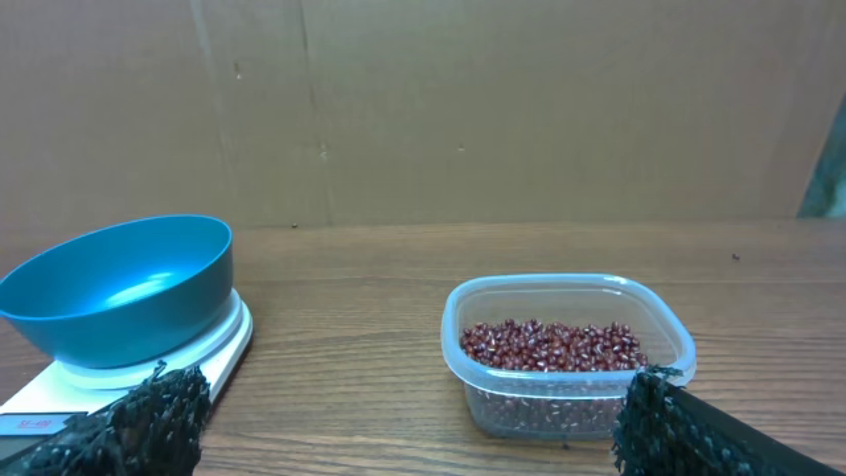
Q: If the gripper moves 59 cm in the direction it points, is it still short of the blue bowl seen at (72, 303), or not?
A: nope
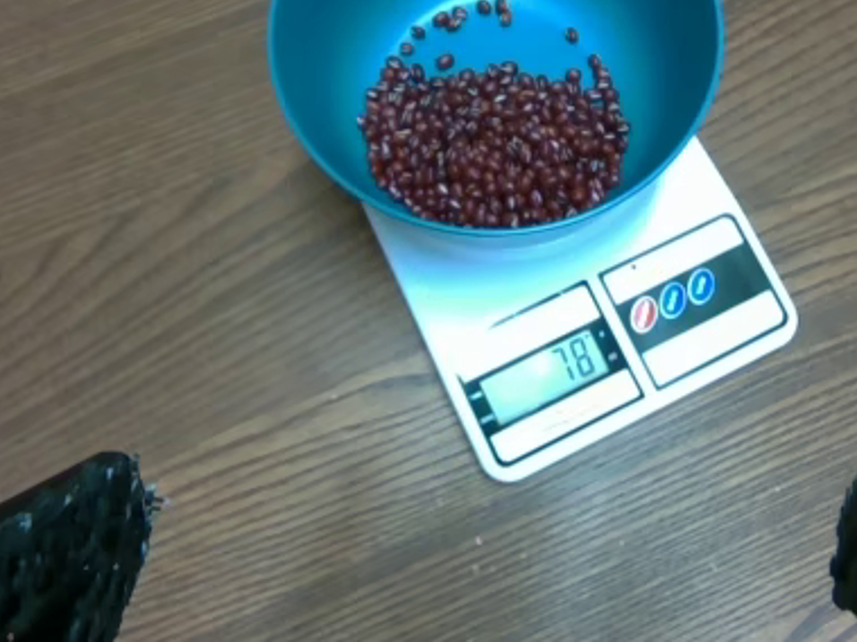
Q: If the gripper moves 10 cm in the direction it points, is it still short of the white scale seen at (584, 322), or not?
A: yep
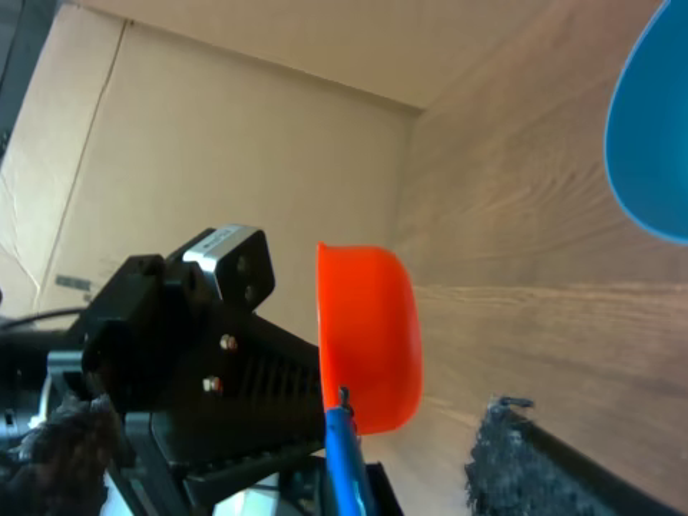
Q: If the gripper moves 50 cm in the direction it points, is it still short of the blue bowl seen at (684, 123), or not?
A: nope
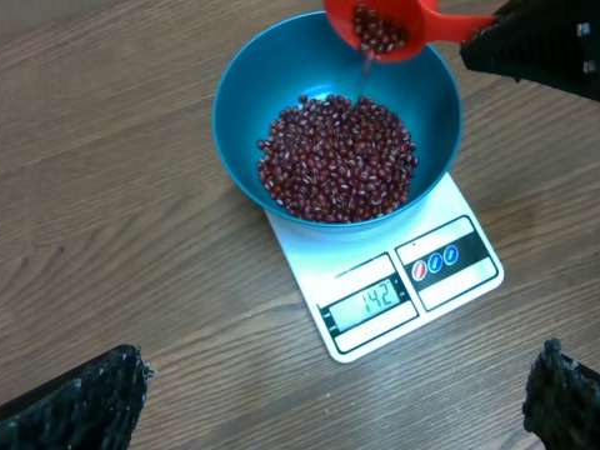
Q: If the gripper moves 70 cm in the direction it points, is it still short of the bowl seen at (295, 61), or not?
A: nope
